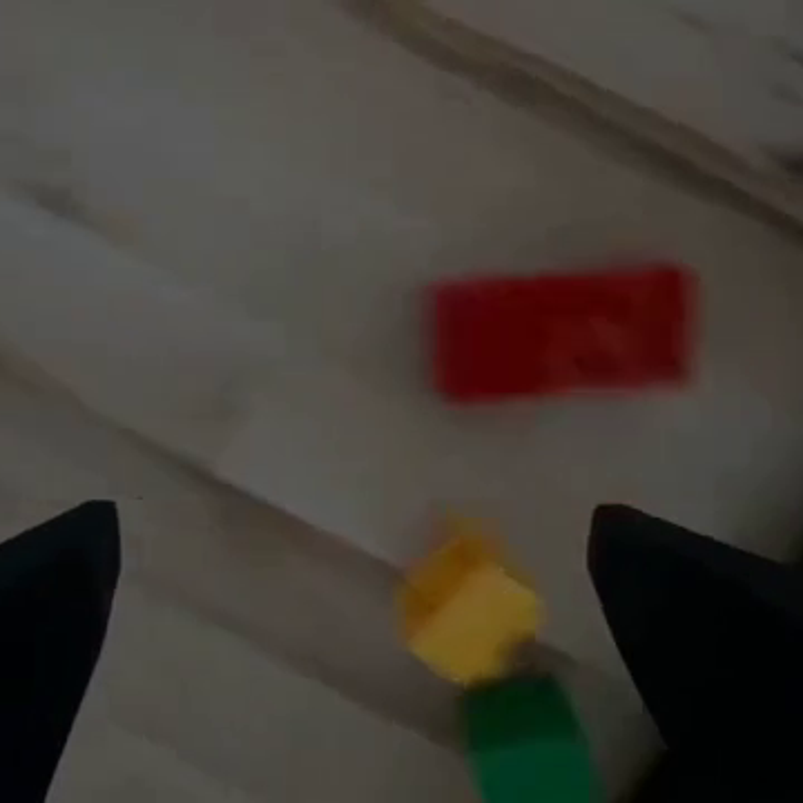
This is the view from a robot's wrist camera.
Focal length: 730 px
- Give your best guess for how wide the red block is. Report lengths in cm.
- 2.9 centimeters
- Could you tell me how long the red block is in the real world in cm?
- 6.4 centimeters
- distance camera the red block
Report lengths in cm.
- 18.6 centimeters
